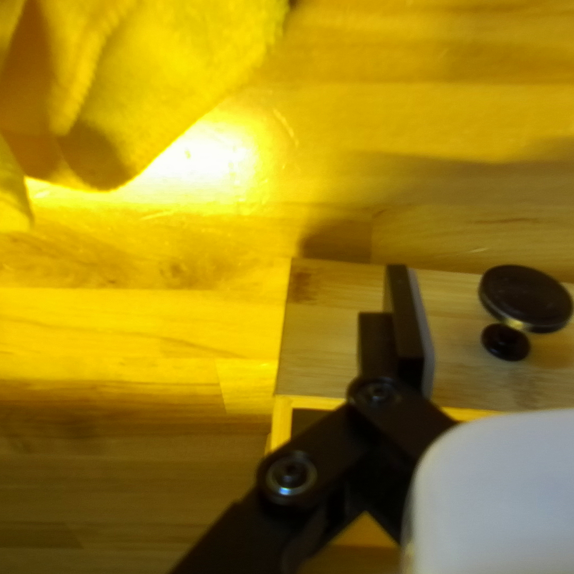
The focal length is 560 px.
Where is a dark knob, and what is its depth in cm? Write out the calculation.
Pixel: (523, 295)
Endpoints: (480, 282), (572, 313)
Size in the image = √((572 − 480)² + (313 − 282)²) = 97 px
Physical size ≈ 3.0 cm
Depth = focal length × physical size / size in the image = 560 × 3.0 / 97 = 17.3 cm
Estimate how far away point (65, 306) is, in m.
0.251
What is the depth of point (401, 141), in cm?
19.4
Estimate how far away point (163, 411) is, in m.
0.304
